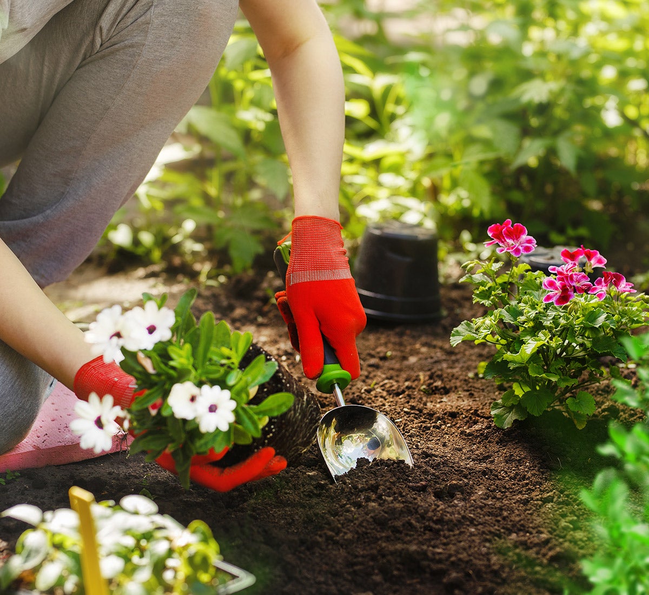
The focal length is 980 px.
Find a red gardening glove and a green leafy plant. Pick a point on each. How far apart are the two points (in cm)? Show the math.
Red gardening glove: at (321, 296), depth ≈ 99.3 cm
Green leafy plant: at (178, 383), depth ≈ 78.8 cm
Offset across the image ≈ 13.5 cm
Depth offset = 99.3 - 78.8 = 20.5 cm
Distance = √(offset across the image² + depth offset²) = √(13.5² + 20.5²) = 24.5 cm
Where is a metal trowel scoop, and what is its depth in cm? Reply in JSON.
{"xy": [348, 420], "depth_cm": 98.5}
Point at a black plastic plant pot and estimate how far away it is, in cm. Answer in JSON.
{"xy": [398, 272], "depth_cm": 131.6}
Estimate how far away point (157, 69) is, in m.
1.03
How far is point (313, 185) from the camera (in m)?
1.03
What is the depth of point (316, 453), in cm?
98.9
